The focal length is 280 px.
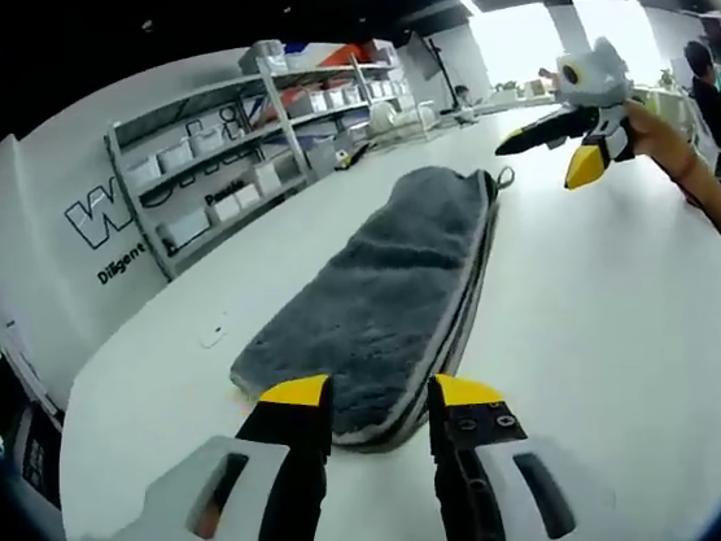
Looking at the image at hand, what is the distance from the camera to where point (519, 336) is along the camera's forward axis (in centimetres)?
15.8

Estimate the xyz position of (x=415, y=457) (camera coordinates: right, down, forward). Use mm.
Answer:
(28, 101, 122)

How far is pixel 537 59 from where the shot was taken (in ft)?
10.753

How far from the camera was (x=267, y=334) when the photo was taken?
0.763ft

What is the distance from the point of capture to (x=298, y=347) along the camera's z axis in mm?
208

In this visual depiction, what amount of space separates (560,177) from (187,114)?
2871 millimetres

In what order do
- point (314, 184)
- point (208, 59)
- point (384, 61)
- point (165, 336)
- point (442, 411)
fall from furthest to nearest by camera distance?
point (384, 61) → point (208, 59) → point (314, 184) → point (165, 336) → point (442, 411)

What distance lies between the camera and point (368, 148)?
1276 mm

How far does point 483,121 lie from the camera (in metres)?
1.283

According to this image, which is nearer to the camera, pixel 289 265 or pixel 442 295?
pixel 442 295

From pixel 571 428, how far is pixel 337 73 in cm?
403.6

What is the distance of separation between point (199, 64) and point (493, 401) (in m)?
3.450

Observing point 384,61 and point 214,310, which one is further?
point 384,61

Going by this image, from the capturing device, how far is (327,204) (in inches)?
28.20

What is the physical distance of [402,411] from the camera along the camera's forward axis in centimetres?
13.8

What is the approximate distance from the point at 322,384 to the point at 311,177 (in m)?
2.601

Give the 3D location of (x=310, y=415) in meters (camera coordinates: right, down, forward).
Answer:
(-0.017, 0.049, 0.082)

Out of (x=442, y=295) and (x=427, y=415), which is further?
(x=442, y=295)

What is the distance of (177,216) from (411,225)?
2.525 meters

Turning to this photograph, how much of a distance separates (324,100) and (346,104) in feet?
1.199

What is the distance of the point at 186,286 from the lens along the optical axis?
63.3 cm

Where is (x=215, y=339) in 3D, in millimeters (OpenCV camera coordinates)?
(-191, 91, 319)

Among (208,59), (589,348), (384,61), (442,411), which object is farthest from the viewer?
(384,61)
